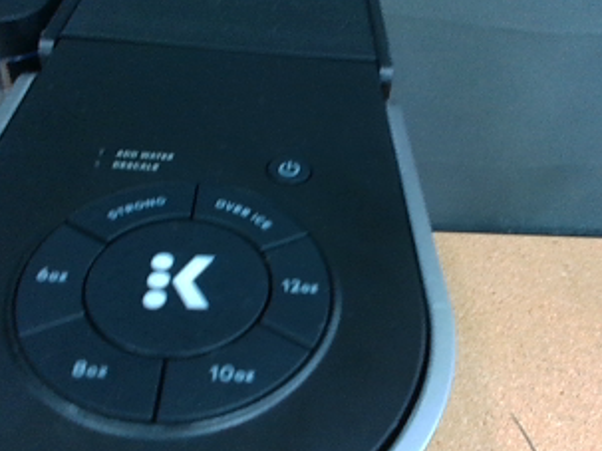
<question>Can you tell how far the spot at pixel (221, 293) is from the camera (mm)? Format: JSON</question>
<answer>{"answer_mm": 130}</answer>
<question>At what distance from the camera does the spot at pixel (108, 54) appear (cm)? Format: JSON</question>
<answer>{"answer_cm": 19.9}</answer>
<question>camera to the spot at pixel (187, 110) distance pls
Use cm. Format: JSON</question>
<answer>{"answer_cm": 18.0}</answer>
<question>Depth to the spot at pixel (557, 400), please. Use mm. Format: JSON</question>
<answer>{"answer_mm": 471}</answer>
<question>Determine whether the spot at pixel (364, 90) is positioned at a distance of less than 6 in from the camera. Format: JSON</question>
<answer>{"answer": false}</answer>
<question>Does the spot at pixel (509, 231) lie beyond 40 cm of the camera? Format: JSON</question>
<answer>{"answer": true}</answer>
